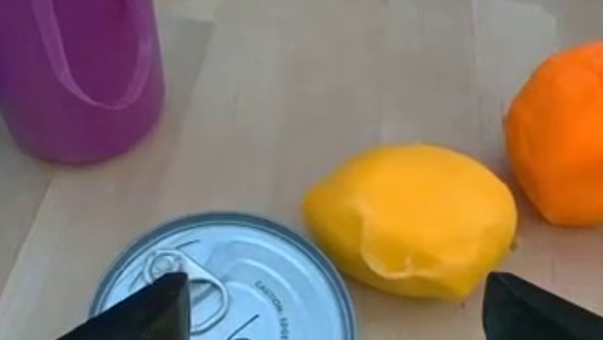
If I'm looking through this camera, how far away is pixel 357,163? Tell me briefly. Its depth is about 8.7 in.
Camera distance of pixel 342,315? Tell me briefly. Depth: 7.7 in.
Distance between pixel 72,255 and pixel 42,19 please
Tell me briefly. About 3.7 in, straight-line.
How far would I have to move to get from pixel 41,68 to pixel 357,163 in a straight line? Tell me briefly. roughly 4.7 in
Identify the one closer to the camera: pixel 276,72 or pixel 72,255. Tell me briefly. pixel 72,255
